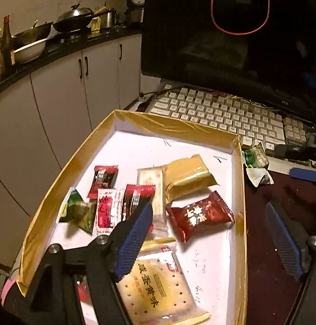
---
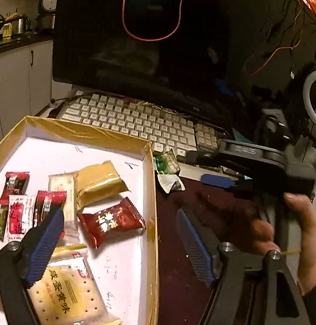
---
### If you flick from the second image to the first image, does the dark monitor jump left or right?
right

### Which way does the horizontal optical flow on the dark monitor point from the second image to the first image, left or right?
right

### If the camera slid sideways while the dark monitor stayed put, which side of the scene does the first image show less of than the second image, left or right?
right

